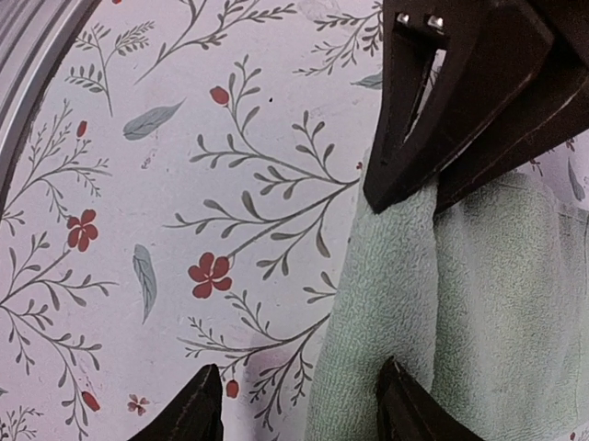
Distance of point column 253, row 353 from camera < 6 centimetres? Nope
